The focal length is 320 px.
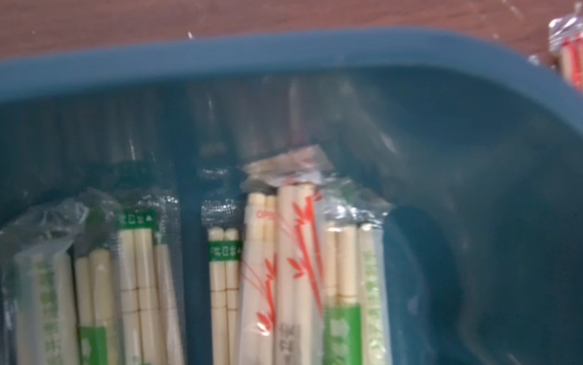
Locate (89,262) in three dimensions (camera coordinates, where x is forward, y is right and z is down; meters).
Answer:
(0.078, -0.056, 0.021)

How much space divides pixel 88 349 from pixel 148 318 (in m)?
0.018

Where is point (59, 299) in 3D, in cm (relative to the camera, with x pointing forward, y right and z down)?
(7.4, -6.2, 2.9)

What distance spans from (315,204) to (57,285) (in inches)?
2.89

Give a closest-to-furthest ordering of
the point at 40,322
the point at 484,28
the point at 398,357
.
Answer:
the point at 40,322 < the point at 398,357 < the point at 484,28

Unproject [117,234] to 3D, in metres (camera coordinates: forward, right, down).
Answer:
(0.081, -0.049, 0.014)

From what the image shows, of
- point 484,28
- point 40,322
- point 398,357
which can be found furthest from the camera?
point 484,28

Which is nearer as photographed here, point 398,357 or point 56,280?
point 56,280

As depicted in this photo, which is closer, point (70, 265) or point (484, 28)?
point (70, 265)

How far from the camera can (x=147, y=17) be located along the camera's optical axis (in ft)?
0.357

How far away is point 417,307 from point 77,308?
0.330 feet

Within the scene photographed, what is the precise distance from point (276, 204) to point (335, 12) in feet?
0.242

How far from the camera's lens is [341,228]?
0.306ft

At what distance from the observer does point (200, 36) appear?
0.367ft

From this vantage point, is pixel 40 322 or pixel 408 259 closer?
pixel 40 322

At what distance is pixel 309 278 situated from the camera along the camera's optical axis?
0.086m

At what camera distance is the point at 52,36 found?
101 mm

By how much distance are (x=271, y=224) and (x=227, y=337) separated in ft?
0.106

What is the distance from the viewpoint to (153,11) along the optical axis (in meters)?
0.110

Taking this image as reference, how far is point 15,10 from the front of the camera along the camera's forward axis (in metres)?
0.100

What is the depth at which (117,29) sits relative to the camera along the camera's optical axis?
0.348ft

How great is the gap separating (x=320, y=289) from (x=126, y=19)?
10.4 centimetres

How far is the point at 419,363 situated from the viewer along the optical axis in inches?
3.91
